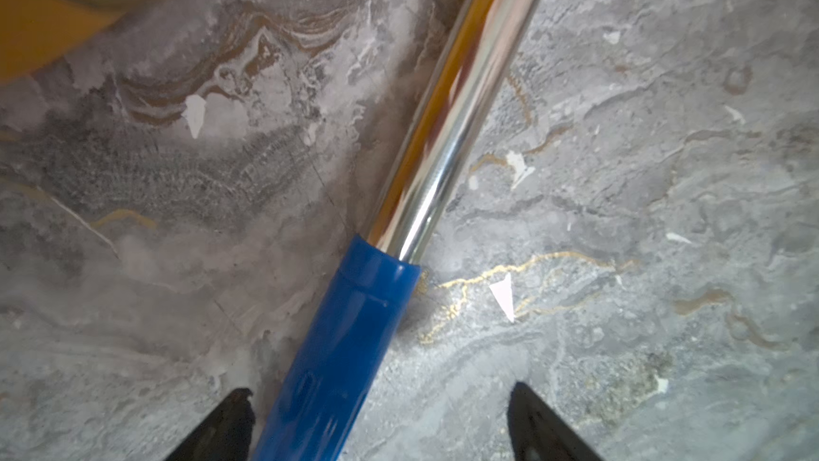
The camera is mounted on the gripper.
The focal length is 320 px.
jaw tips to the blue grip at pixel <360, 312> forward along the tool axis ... 0.013m
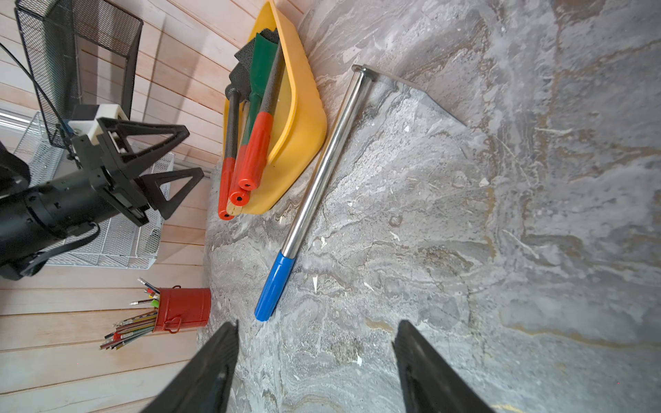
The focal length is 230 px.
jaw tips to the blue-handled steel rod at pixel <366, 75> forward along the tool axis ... 0.235m
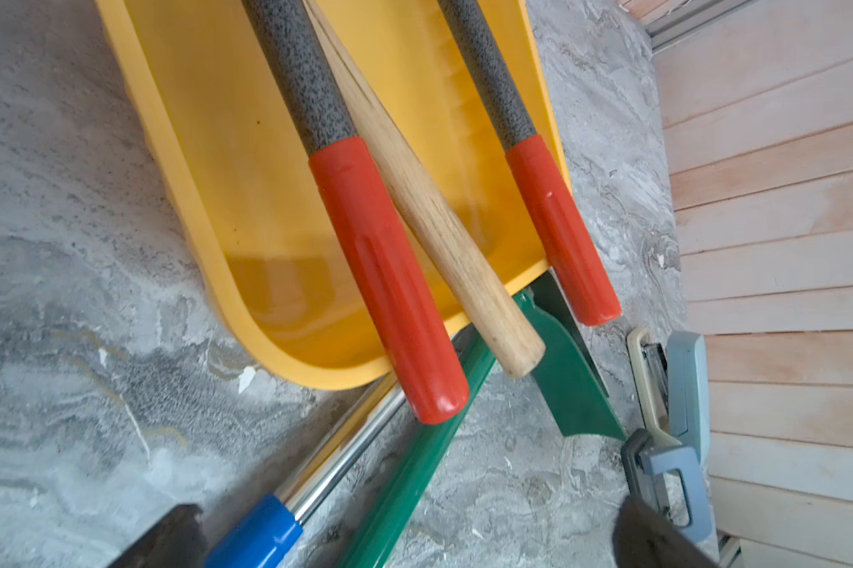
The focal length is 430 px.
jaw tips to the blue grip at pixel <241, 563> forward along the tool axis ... 0.052m
